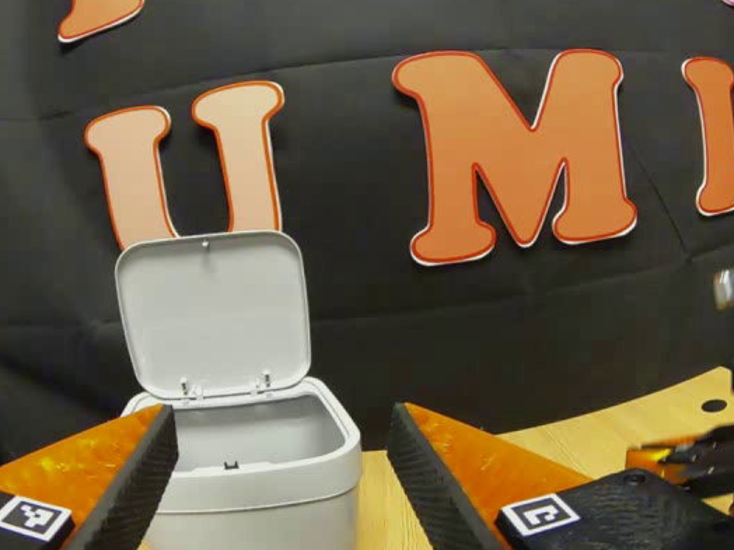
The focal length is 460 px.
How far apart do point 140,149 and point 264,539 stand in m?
0.640

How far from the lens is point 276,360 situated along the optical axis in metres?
0.519

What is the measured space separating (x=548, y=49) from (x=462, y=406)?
2.185 ft

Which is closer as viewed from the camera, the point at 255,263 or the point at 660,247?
the point at 255,263

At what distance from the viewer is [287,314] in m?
0.510

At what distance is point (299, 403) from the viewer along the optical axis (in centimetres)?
52.8

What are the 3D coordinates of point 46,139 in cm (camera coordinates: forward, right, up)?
(60.3, -55.6, 25.5)

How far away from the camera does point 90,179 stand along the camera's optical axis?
0.635 m

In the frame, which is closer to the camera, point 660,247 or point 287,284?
point 287,284

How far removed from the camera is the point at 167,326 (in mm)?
469

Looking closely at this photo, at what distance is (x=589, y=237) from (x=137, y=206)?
2.359 feet

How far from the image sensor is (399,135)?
2.002 feet

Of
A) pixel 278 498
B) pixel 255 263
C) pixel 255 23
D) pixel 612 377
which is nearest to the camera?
pixel 278 498

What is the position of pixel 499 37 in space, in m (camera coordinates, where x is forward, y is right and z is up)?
(0.582, 0.225, 0.398)

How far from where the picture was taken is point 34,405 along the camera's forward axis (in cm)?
63.6

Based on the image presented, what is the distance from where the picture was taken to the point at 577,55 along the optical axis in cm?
57.2

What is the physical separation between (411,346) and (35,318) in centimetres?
63.6

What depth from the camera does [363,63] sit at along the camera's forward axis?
58.5 centimetres

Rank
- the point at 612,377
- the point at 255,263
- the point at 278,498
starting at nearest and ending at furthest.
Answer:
the point at 278,498 < the point at 255,263 < the point at 612,377

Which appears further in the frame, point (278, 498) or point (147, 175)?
point (147, 175)

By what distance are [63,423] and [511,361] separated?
2.631ft

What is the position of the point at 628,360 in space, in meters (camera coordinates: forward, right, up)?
(0.725, 0.491, -0.199)

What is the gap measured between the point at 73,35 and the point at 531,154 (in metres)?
0.821
